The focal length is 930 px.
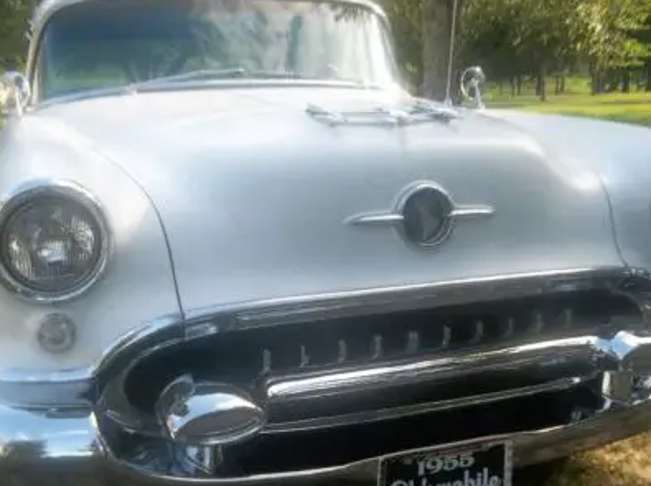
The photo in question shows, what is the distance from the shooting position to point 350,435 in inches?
87.3

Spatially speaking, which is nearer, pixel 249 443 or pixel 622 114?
pixel 249 443

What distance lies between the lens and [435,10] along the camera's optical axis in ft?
34.3

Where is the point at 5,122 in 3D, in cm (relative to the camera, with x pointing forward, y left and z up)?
(355, 123, 46)

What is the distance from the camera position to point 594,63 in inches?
1449

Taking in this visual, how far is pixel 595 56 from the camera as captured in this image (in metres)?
33.5

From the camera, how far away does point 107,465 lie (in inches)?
78.8

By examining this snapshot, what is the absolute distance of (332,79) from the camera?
368cm

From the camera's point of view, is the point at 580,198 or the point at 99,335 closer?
the point at 99,335

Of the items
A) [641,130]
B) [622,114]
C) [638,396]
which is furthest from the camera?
[622,114]

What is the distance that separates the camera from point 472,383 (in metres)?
2.32

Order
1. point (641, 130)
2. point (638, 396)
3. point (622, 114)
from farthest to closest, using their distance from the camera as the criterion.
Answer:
point (622, 114)
point (641, 130)
point (638, 396)

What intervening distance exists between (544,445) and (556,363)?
21 cm

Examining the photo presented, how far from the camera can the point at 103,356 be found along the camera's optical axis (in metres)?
2.07

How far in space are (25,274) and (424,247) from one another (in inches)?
37.4

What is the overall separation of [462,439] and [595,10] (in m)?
22.4

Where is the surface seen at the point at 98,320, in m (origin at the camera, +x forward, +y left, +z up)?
(2.10, 0.52, -0.18)

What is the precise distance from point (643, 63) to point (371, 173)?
51161 mm

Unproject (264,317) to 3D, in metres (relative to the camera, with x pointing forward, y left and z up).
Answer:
(2.10, 0.14, -0.17)

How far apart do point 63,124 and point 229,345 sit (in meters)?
1.06

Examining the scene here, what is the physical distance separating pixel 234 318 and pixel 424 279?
49cm

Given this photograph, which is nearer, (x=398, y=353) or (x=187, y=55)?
(x=398, y=353)

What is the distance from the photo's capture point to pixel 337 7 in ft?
12.8
